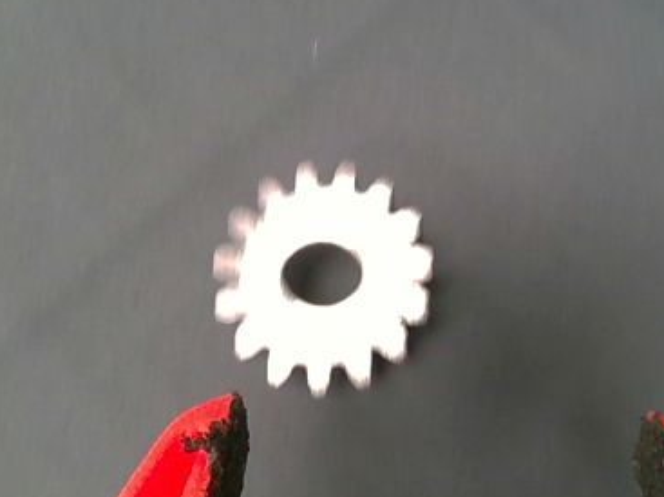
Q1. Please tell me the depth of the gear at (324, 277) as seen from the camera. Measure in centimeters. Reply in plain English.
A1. The gear at (324, 277) sits 15.1 centimeters from the camera.

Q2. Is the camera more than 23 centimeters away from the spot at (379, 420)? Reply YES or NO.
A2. NO

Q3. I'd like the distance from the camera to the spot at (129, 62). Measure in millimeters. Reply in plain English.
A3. From where the picture was taken, the spot at (129, 62) is about 166 millimeters away.

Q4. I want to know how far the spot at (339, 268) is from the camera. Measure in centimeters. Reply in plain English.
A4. The camera is separated from the spot at (339, 268) by 15.1 centimeters.

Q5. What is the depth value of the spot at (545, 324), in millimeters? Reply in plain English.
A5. In camera coordinates, the spot at (545, 324) has a depth of 144 millimeters.

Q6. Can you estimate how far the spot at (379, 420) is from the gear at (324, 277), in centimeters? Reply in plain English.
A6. The vector from the gear at (324, 277) to the spot at (379, 420) has a length of 3.2 centimeters.

